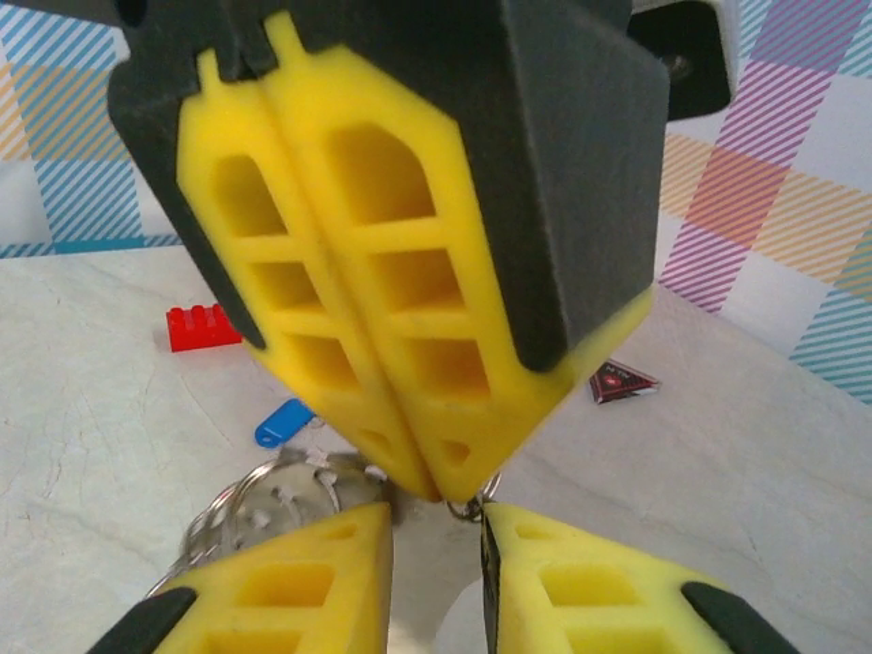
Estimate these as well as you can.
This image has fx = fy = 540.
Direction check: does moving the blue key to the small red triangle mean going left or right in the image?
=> Right.
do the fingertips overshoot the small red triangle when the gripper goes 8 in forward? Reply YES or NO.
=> NO.
